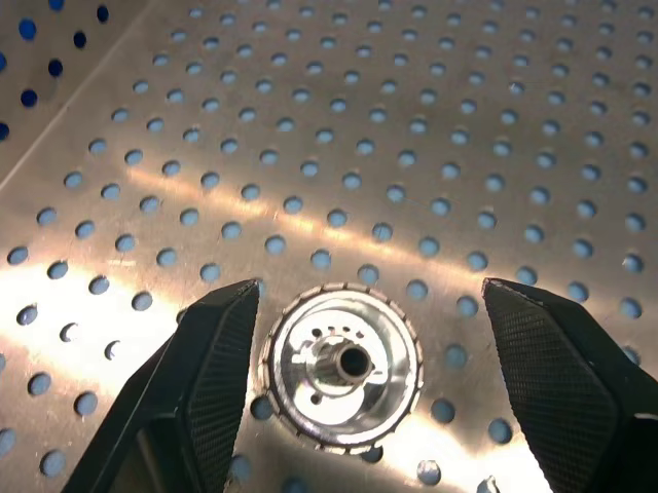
Question: Guess how far the perforated steel tray is from the lens.
Answer: 6 inches.

Question: 3 inches: is the shiny round metal roller wider than that?
Answer: no

Question: Can you tell how far the shiny round metal roller is from the camera?
Answer: 4 inches or so.

